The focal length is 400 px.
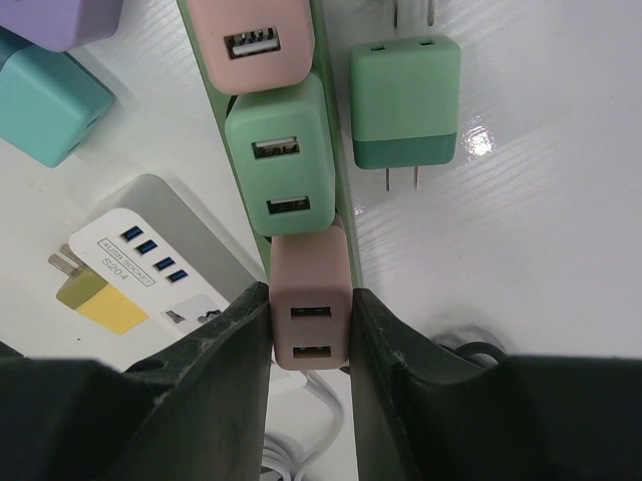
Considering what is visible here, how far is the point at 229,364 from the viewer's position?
0.245ft

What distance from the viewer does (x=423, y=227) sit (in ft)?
0.689

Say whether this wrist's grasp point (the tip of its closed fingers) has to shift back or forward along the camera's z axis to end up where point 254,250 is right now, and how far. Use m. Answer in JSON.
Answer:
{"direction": "forward", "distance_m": 0.077}

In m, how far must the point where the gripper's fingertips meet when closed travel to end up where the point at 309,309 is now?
0.024

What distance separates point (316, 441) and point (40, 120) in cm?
33.4

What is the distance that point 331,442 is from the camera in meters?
0.354

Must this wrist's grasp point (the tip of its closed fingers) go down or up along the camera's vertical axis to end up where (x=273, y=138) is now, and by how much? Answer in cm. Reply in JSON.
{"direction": "up", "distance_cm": 4.4}

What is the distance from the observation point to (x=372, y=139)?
15.5 cm

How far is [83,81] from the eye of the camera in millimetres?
165

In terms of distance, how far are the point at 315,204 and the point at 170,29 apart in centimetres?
10.6

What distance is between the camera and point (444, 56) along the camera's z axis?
13.6cm

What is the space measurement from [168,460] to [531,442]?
1.79 inches

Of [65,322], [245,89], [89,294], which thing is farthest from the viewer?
[65,322]

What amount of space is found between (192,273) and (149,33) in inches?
4.30

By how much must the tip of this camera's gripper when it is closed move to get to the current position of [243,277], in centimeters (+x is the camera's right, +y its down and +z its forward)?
(-4.1, 0.4, 8.0)

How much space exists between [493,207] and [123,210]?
179 millimetres

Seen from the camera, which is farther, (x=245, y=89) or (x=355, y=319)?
(x=355, y=319)

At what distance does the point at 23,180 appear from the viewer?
8.16 inches

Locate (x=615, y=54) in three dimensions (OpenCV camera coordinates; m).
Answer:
(0.117, -0.072, 0.154)

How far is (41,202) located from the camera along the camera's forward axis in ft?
0.708

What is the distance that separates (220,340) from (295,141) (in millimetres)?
54

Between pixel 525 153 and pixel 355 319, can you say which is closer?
pixel 355 319

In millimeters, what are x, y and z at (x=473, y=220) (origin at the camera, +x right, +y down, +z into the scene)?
(81, -9, 205)

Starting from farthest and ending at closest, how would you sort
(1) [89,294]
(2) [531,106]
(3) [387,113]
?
(1) [89,294], (2) [531,106], (3) [387,113]

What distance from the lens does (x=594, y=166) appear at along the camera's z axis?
7.20 inches

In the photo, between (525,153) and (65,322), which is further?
(65,322)

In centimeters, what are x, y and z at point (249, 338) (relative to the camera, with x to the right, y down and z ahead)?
(-1.6, 2.4, 9.3)
